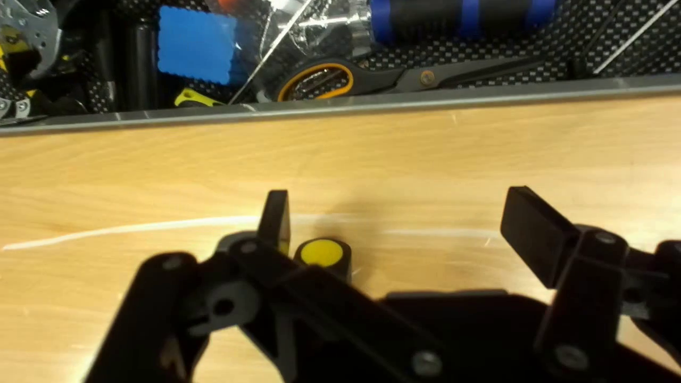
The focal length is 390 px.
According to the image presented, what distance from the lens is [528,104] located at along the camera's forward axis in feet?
0.60

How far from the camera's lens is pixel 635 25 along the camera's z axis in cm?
23.3

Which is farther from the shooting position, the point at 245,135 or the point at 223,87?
the point at 223,87

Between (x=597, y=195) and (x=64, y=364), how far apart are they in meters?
0.37

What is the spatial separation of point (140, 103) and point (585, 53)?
0.28 m

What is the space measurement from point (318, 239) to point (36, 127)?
0.581 feet

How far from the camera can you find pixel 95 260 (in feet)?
0.83

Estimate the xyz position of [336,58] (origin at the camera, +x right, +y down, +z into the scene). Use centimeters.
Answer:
(-0.3, -8.6, 25.0)

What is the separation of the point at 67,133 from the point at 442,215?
214 millimetres

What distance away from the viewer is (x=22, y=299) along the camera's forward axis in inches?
10.81

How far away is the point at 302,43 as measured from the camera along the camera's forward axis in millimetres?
244

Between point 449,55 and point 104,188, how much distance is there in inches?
8.97

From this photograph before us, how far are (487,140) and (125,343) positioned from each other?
0.17 meters

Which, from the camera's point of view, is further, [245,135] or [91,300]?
[91,300]

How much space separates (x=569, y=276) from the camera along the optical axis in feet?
0.29

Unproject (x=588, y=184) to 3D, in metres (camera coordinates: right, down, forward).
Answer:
(0.122, -0.004, 0.193)

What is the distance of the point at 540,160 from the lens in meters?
0.19

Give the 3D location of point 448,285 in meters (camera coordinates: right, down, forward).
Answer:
(0.061, 0.053, 0.222)

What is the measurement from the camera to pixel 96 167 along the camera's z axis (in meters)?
0.23

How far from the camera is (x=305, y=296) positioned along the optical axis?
8.5cm

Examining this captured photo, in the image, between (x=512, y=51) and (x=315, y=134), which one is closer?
(x=315, y=134)
